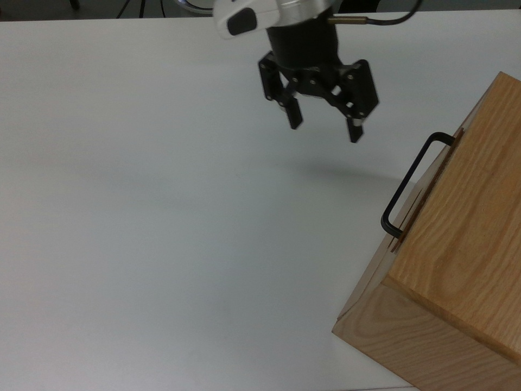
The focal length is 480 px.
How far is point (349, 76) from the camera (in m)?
0.52
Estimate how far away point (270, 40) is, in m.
0.53
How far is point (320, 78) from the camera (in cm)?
55.5
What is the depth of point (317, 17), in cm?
51.9
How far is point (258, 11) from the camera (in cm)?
48.5
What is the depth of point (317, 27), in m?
0.50
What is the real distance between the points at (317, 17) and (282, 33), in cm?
4.5
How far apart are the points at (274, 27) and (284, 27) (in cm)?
1.1
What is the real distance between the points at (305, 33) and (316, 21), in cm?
1.7
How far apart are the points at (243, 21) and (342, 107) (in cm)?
15.3
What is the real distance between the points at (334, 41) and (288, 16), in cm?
6.9
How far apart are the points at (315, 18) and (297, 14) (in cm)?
4.7
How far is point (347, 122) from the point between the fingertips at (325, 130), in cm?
5.6
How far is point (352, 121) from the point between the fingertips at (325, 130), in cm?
5.8
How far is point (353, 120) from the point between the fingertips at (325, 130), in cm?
6.0
